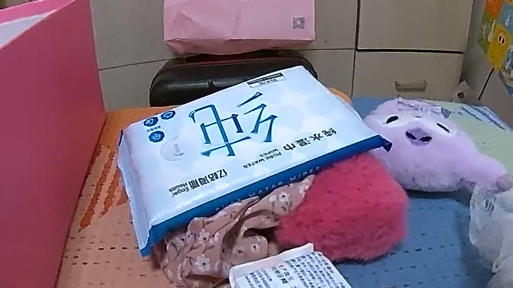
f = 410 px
If the purple plush toy near <431, 154> were nudged toward the picture's centre line, which way would it travel, right or left? Left
Would it be a mistake to describe the purple plush toy near <431, 154> as being to the left of the big blue-and-white wipes pack near <246, 139> in this photo? Yes
